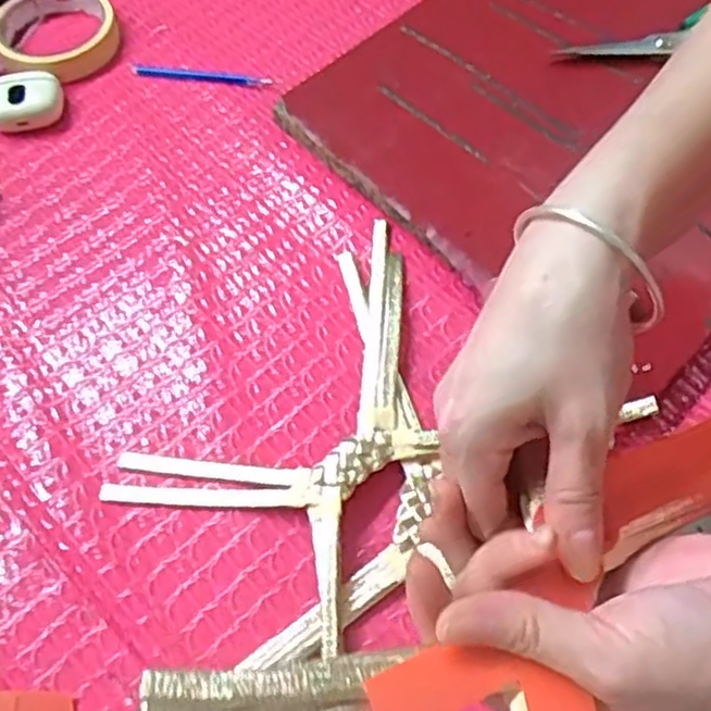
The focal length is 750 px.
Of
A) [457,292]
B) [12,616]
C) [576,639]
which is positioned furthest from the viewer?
[457,292]

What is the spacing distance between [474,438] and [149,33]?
1.537 ft

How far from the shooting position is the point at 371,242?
469 mm

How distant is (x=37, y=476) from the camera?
0.41m

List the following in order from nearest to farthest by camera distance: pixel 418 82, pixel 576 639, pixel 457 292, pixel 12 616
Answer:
pixel 576 639
pixel 12 616
pixel 457 292
pixel 418 82

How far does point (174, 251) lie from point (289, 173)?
0.313 ft

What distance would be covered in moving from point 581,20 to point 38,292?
423 millimetres

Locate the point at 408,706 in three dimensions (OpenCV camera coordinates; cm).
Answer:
(1.5, 10.2, 22.0)

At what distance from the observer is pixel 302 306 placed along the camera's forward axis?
0.46 metres

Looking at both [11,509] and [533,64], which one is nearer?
[11,509]

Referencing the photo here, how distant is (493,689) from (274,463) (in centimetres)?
20.5

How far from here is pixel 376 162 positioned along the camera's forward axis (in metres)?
0.47

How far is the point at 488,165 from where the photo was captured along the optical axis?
47.4 cm

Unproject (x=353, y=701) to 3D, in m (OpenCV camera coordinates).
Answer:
(-0.001, 0.102, 0.224)

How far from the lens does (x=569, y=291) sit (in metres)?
0.23

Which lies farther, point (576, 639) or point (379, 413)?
point (379, 413)

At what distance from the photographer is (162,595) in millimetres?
377

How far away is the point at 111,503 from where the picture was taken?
1.304 ft

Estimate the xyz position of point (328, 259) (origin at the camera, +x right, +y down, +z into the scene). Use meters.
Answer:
(-0.017, -0.061, 0.472)

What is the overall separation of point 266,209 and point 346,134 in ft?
0.23

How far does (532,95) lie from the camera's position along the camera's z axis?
1.657 ft

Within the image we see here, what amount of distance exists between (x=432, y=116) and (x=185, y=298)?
0.20 meters

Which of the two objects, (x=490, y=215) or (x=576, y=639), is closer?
(x=576, y=639)
